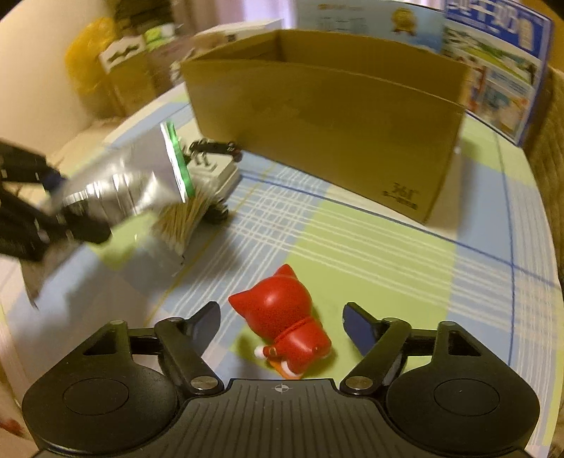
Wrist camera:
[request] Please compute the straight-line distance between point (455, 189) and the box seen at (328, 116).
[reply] 17.7 centimeters
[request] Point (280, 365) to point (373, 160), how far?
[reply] 18.4 centimeters
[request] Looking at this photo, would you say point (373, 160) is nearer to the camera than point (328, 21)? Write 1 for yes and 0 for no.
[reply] 1
